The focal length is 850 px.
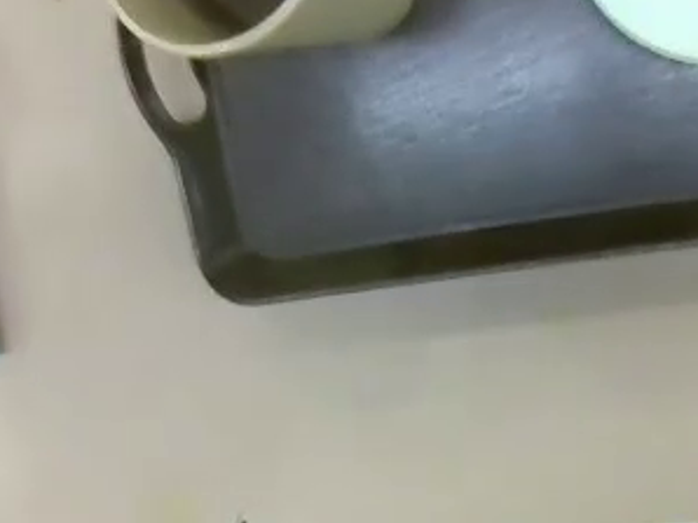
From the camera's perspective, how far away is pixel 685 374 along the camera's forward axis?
16.09 inches

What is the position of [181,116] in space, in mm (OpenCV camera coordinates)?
(-93, -81, 463)

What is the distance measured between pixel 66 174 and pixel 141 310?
94 millimetres

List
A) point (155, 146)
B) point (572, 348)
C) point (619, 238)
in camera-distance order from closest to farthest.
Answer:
point (619, 238)
point (572, 348)
point (155, 146)

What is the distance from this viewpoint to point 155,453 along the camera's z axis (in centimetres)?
51.8

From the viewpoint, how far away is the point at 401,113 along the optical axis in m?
0.423

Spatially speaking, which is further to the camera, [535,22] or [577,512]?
[577,512]

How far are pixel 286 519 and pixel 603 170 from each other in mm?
276

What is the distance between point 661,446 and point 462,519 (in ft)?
0.396

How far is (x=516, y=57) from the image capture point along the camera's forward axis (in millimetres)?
400

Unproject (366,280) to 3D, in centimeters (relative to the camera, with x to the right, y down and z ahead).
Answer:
(0.9, 0.9, 42.6)

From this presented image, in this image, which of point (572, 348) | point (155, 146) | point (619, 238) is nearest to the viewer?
point (619, 238)

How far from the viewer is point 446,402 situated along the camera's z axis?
45.1cm

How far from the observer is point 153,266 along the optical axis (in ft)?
1.604

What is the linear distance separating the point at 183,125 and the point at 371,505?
0.781ft

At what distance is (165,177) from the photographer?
47.4 cm

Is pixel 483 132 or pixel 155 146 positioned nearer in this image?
pixel 483 132

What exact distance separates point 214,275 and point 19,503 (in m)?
0.261

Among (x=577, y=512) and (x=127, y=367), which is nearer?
(x=577, y=512)

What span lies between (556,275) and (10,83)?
1.132ft

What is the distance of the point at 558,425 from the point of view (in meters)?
0.435

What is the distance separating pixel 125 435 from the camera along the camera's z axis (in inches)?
20.55

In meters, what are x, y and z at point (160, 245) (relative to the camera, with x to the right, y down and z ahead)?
(-0.109, -0.010, 0.485)
